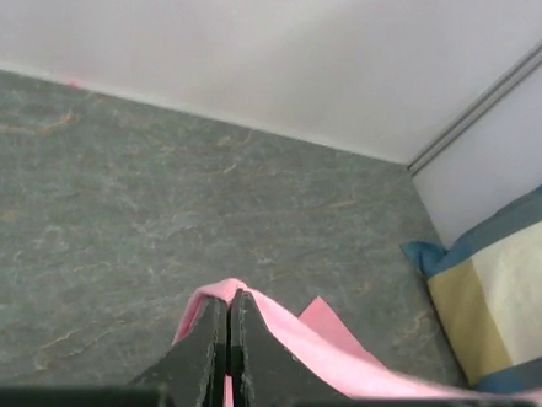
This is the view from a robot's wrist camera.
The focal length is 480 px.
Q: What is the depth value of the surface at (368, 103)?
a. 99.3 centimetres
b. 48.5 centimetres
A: a.
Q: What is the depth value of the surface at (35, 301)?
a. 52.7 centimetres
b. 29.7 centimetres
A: a.
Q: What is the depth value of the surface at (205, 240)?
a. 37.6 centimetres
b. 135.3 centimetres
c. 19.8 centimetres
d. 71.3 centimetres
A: d.
